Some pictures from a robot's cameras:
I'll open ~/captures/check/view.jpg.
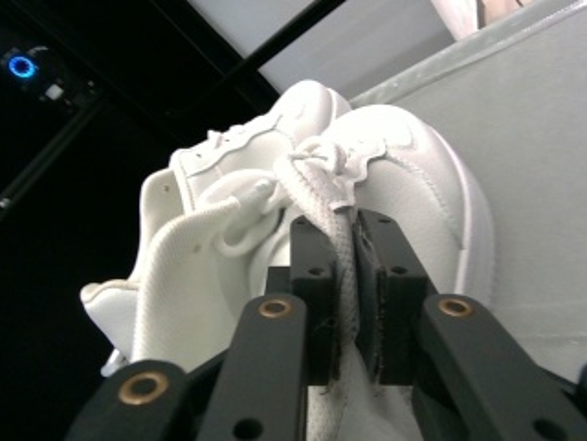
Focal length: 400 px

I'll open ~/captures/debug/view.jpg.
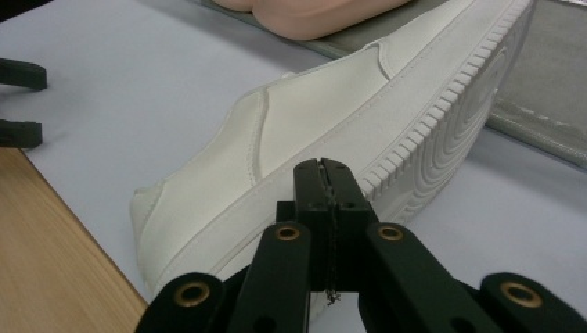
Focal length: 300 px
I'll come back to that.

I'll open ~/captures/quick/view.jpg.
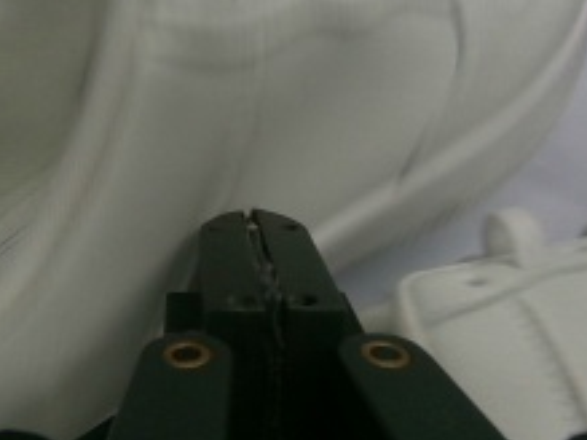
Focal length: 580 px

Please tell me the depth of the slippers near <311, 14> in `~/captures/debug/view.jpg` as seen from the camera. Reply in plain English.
It's 289 millimetres away.

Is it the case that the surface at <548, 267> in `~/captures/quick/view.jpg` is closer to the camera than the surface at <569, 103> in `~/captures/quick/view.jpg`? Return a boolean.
true

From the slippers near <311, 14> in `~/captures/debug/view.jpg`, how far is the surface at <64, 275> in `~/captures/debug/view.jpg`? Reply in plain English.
300 millimetres

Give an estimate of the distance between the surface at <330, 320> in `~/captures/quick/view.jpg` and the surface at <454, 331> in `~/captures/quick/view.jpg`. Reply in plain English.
roughly 52 millimetres

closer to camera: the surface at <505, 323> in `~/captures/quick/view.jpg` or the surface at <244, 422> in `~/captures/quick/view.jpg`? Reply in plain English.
The surface at <244, 422> in `~/captures/quick/view.jpg` is in front.

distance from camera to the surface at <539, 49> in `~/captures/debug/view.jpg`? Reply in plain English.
About 288 millimetres.

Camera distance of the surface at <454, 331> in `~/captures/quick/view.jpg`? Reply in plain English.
Close to 125 millimetres.

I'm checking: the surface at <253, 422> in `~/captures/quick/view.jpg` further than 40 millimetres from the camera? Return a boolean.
true

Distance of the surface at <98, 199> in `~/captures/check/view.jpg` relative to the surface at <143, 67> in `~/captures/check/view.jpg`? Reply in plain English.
I'd say 454 millimetres.

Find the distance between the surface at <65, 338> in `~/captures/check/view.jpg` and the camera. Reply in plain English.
Depth: 1072 millimetres.

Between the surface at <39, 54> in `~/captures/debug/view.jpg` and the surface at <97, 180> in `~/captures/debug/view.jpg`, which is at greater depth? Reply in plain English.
The surface at <39, 54> in `~/captures/debug/view.jpg` is further away.

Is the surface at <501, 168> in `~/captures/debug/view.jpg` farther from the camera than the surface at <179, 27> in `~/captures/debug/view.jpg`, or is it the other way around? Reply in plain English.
The surface at <179, 27> in `~/captures/debug/view.jpg` is further.

